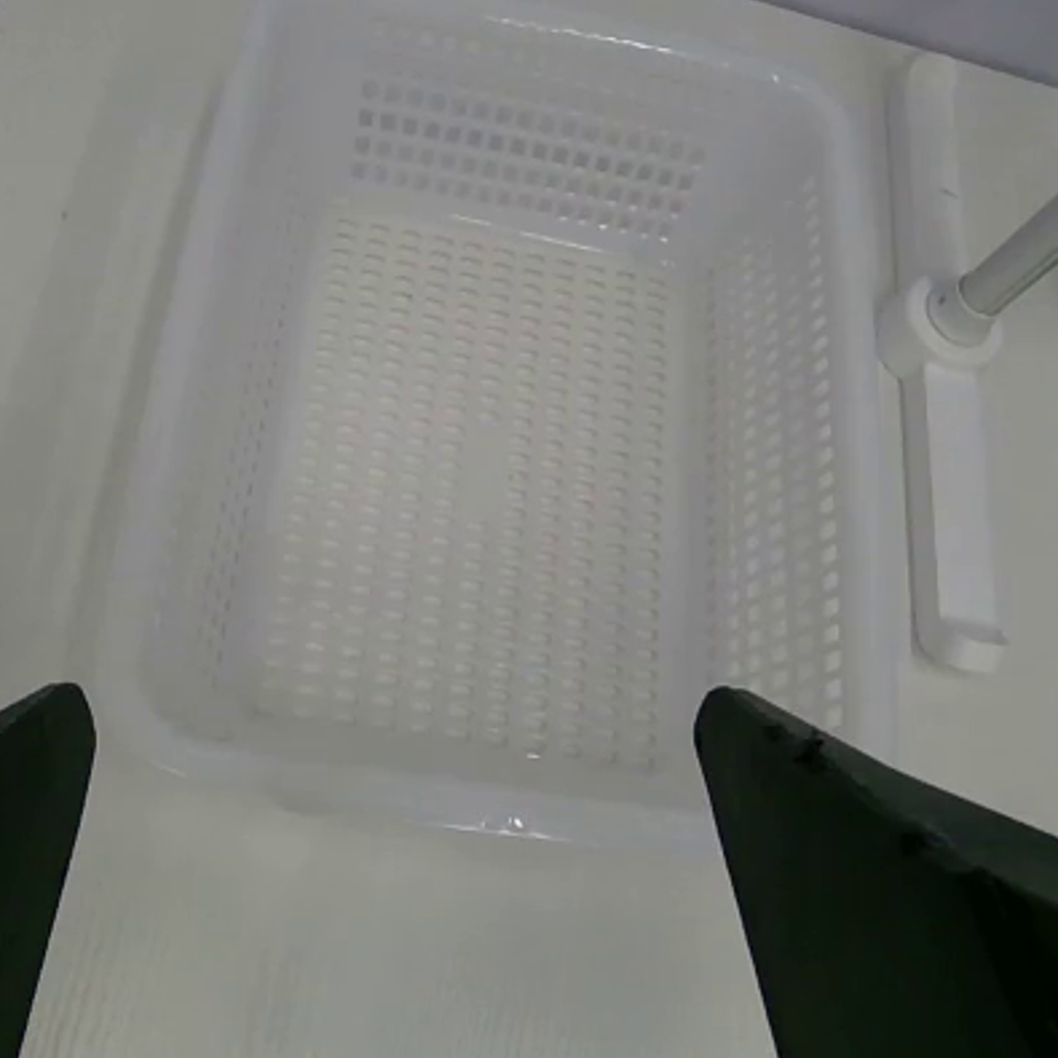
What depth does the camera see the white basket at, in metres? Round it. Leave out the unit.
=> 0.48
width check, the white basket vs 0.1m: is it wider
(yes/no)
=> yes
